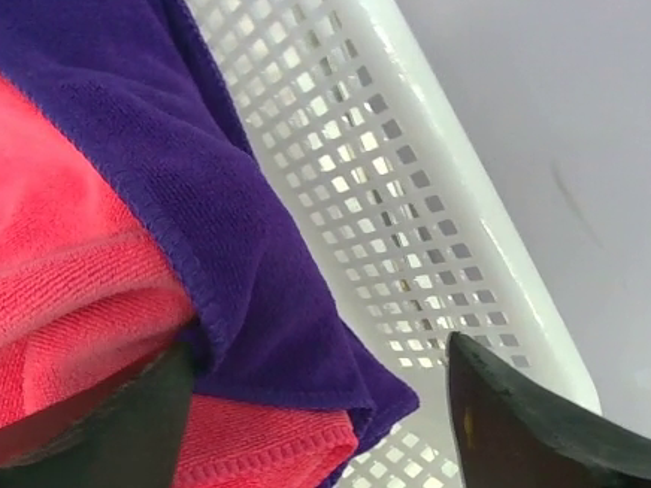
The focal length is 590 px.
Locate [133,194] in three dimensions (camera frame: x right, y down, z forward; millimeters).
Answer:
(-44, -11, 138)

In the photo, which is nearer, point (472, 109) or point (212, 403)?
point (212, 403)

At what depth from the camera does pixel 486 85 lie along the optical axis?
0.853 feet

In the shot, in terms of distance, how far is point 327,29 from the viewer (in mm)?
207

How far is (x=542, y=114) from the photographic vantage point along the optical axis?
0.789 ft

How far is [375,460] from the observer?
261 mm

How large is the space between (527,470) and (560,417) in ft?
0.039

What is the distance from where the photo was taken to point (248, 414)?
16.6 centimetres

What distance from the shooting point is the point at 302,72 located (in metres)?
0.229

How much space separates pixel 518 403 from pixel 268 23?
0.181 m

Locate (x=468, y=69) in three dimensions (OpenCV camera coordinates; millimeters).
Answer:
(64, -78, 266)

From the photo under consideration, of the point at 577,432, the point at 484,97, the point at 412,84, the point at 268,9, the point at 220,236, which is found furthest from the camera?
the point at 484,97

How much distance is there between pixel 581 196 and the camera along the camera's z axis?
23.9 centimetres

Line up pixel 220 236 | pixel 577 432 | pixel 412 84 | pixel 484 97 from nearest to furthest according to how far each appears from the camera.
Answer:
1. pixel 577 432
2. pixel 220 236
3. pixel 412 84
4. pixel 484 97

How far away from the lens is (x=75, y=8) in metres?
0.186

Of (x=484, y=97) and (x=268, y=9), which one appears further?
(x=484, y=97)

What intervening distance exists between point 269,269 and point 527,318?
10.4cm

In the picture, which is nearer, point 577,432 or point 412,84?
point 577,432

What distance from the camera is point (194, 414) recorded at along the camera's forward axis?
0.162m

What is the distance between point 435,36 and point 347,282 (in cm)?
12.1

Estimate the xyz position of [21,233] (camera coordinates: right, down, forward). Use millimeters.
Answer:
(-75, -3, 148)

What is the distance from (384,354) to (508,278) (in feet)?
0.317

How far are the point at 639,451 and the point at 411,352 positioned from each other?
0.657 feet
